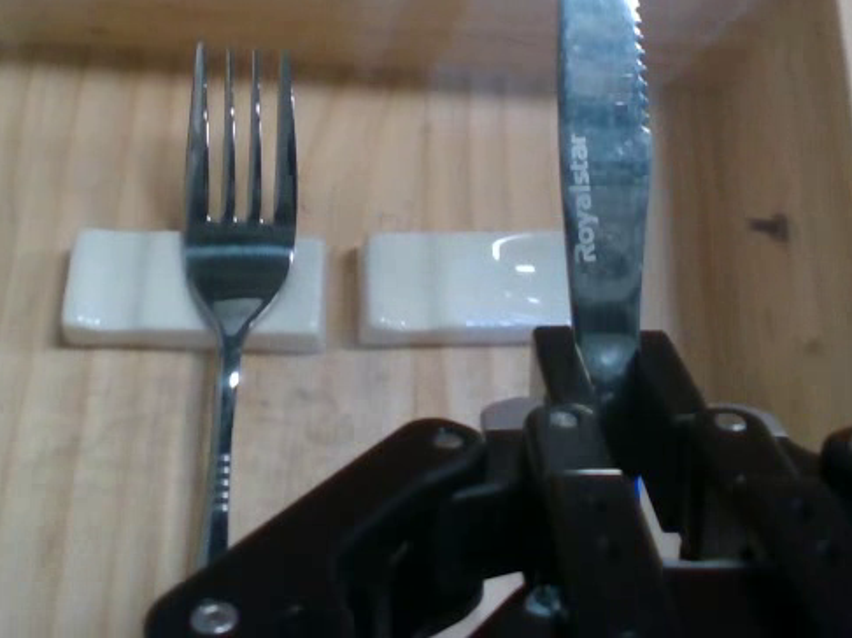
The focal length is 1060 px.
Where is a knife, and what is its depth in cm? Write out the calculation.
Location: (603, 90)
Endpoints: (558, 105), (647, 107)
Size in the image = √((647 - 558)² + (107 - 105)²) = 89 px
Real size ≈ 1.5 cm
Depth = focal length · real size / size in the image = 1060 · 1.5 / 89 = 17.9 cm
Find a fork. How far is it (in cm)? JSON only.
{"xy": [237, 256], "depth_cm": 30.7}
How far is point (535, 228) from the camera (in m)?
0.341
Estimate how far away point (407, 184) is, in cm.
34.3
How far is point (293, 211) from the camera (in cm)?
31.7
